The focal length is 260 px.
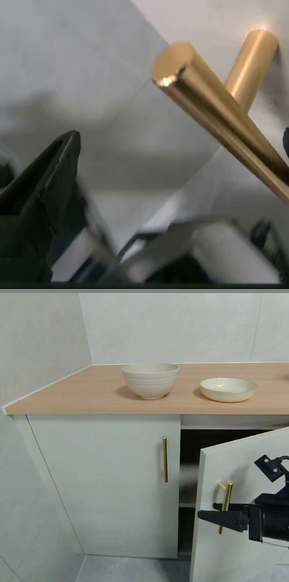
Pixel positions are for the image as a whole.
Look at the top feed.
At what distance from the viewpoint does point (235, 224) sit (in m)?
0.687

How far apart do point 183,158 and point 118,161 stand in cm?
20.5

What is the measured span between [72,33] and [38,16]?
0.061 m

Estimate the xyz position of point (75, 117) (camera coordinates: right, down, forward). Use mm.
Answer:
(-160, -64, 632)

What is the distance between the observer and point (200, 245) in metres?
0.696

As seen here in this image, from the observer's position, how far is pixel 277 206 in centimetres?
69.6

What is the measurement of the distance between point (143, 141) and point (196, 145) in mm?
172

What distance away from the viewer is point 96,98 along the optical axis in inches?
24.00

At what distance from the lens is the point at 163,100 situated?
666 millimetres

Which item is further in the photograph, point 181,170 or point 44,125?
point 181,170

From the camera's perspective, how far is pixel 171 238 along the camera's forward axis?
746 millimetres

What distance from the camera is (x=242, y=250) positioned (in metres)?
0.641

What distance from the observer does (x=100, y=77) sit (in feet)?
1.863

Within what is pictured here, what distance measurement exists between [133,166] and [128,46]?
1.223 feet

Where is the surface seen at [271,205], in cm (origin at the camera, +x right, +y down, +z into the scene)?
(35.8, 17.2, 71.1)

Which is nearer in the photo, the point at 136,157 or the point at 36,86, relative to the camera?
the point at 36,86

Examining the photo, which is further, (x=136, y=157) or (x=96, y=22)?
(x=136, y=157)

